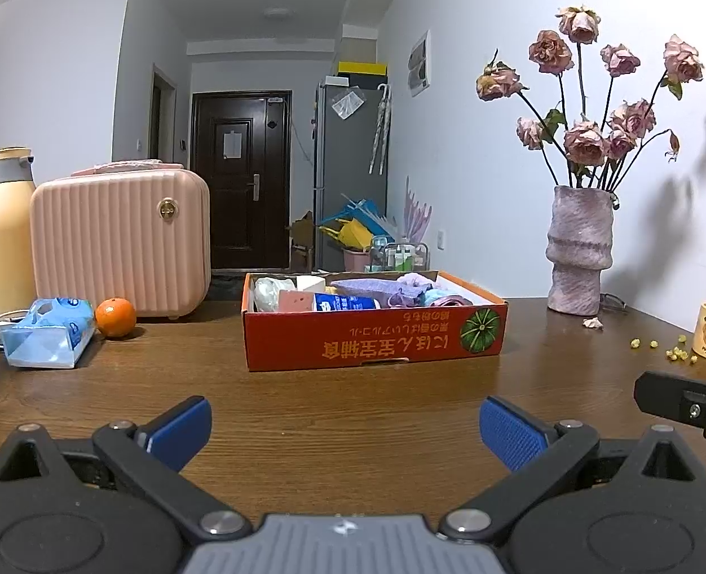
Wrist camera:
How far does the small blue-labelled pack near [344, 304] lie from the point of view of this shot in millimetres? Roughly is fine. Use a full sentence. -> The range from the camera to the small blue-labelled pack near [344, 304] is 498 millimeters.
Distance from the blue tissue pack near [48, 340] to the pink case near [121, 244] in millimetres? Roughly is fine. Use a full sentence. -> Measured point to point, the pink case near [121, 244] and the blue tissue pack near [48, 340] are 211 millimeters apart.
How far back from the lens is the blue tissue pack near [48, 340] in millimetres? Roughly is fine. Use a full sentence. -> The depth at the blue tissue pack near [48, 340] is 408 millimeters.
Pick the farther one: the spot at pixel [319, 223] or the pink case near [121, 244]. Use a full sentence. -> Between the spot at pixel [319, 223] and the pink case near [121, 244], the object deeper in the scene is the spot at pixel [319, 223].
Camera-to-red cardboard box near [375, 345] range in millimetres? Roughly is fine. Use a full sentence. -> The camera sees the red cardboard box near [375, 345] at a depth of 484 millimeters.
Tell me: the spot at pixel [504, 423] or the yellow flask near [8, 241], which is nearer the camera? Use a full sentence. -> Of the two, the spot at pixel [504, 423] and the yellow flask near [8, 241], the one nearest the camera is the spot at pixel [504, 423].
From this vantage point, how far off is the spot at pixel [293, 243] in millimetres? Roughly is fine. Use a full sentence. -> The spot at pixel [293, 243] is at a depth of 4853 millimeters.
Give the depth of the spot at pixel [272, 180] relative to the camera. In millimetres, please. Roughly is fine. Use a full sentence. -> The spot at pixel [272, 180] lies at roughly 4767 millimeters from the camera.
